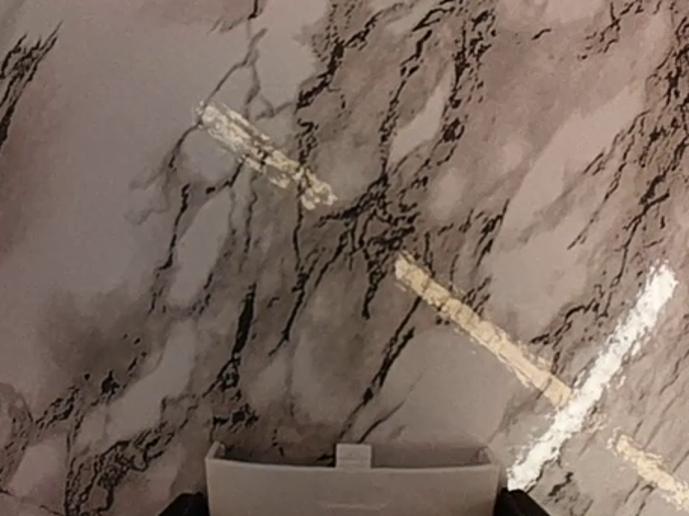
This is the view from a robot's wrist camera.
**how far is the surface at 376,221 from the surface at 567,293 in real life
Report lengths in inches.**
That's roughly 1.6 in.

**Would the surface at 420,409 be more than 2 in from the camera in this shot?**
yes

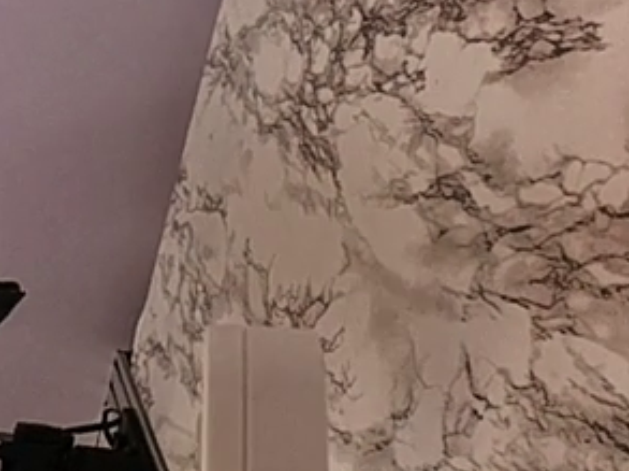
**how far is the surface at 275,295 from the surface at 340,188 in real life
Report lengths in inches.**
That's roughly 3.7 in.

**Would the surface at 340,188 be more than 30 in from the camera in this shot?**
no

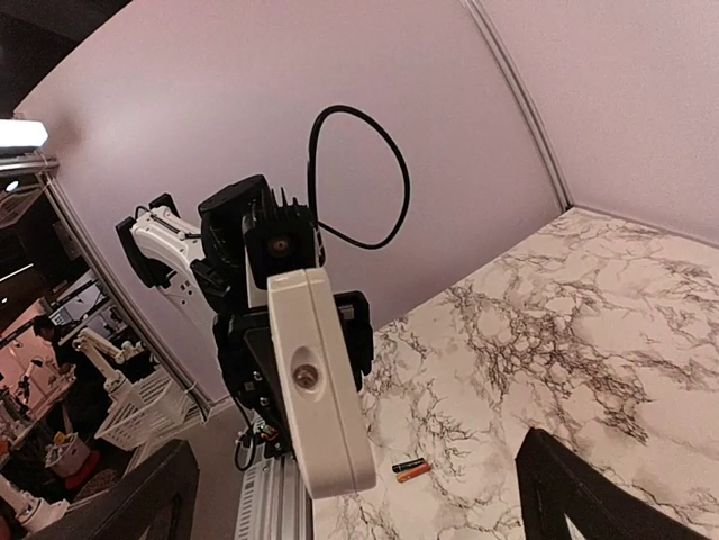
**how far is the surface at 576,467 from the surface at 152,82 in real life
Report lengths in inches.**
That's roughly 35.3 in.

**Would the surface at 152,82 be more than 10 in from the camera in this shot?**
yes

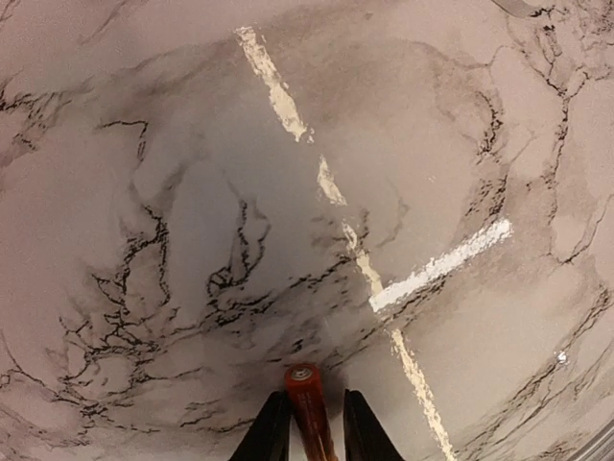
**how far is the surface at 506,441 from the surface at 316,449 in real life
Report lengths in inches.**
That's roughly 3.7 in.

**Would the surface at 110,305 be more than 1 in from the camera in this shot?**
yes

